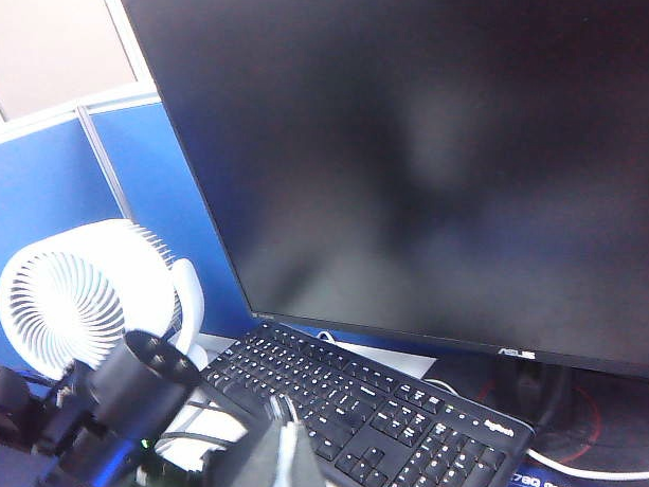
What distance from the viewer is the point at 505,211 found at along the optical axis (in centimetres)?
35.0

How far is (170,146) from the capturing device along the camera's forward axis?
696mm

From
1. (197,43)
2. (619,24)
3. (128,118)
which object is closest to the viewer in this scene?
(619,24)

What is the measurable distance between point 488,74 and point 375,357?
451 mm

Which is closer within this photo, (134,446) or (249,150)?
(134,446)

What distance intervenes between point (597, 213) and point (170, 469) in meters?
0.330

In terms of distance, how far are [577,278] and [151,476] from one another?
1.061 feet

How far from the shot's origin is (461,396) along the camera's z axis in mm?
558

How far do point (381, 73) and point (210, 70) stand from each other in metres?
0.158

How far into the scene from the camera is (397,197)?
389 millimetres

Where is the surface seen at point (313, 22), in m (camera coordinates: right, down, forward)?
(-0.008, -0.158, 0.345)

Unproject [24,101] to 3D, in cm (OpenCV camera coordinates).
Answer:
(-100.2, -47.6, 163.0)

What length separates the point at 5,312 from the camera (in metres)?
0.607

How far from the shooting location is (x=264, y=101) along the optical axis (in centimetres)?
40.2

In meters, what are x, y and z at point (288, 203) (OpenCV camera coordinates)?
(-0.034, -0.037, 0.451)

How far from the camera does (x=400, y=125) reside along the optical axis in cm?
35.4

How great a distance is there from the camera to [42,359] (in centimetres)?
61.9

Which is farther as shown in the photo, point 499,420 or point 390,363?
point 390,363

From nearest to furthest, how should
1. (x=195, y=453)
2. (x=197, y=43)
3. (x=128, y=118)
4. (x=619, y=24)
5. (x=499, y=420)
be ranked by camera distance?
(x=619, y=24) → (x=197, y=43) → (x=499, y=420) → (x=195, y=453) → (x=128, y=118)

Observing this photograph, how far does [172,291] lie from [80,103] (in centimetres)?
34.8

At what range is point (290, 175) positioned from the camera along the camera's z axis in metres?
0.431

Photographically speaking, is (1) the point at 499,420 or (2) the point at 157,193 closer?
(1) the point at 499,420

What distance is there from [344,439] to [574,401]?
0.247m
